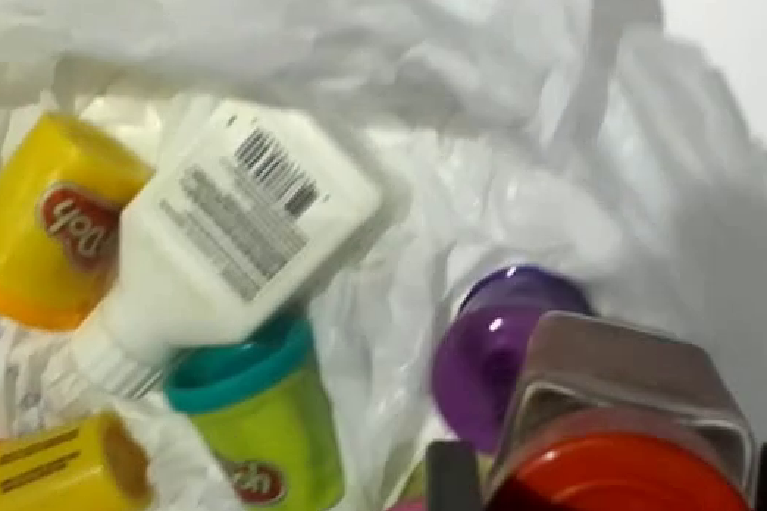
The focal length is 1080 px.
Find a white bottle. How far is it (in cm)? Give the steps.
Pixel: (262, 198)
Endpoints: (129, 205), (261, 325)
Span in the image = √((261 − 129)² + (325 − 205)²) = 178 px
Actual span ≈ 5.4 cm
Distance = focal length × actual span / span in the image = 1080 × 5.4 / 178 = 32.8 cm
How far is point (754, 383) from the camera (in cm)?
34.3
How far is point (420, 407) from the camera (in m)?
0.357
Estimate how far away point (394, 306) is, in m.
0.345
